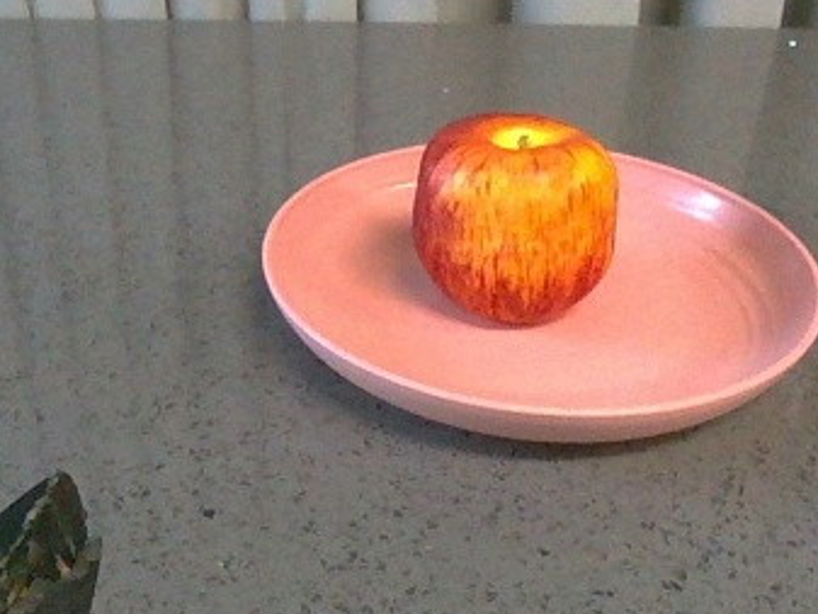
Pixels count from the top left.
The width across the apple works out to 2.6 in.
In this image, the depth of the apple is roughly 12.0 in.
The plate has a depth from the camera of 13.6 in.
